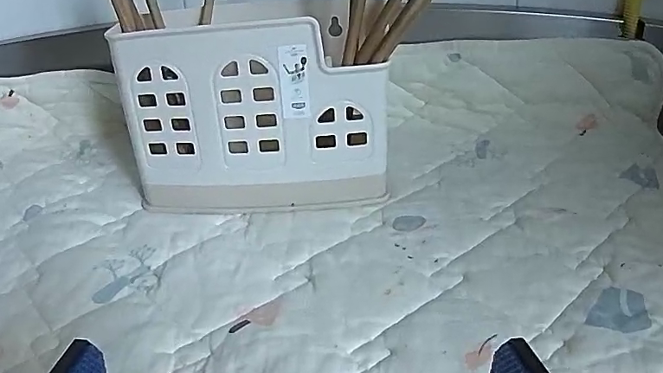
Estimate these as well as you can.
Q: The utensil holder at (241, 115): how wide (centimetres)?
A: 18.5
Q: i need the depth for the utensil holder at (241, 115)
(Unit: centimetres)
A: 36.0
